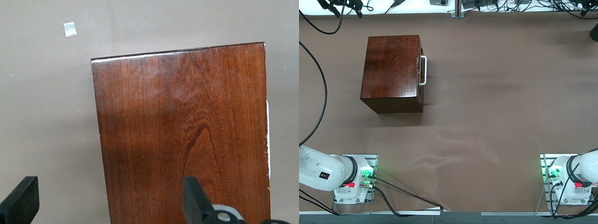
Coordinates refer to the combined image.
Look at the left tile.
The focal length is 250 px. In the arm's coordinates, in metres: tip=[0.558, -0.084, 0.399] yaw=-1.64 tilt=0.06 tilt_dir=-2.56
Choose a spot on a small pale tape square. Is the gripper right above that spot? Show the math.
Small pale tape square: pixel (70, 30)
Where the gripper would land: (114, 116)
Gap right in the picture ≈ -0.097 m
Gap up in the picture ≈ 0.149 m
Picture right, in the arm's axes = (cos(yaw), sin(yaw)) = (cos(-1.64), sin(-1.64)) = (-0.069, -0.998)
Picture up, in the arm's axes = (-sin(yaw), cos(yaw)) = (0.998, -0.069)
Move = gap right · picture right + gap up · picture up = -0.097 · (-0.069, -0.998) + 0.149 · (0.998, -0.069) = (0.155, 0.087) m
Goal = tip + move = (0.558, -0.084) + (0.155, 0.087) = (0.713, 0.003) m
Distance to move = √(0.155² + 0.087²) = 0.178 m
Lined up (within 0.02 m)? 0.178 ≥ 0.02, so no
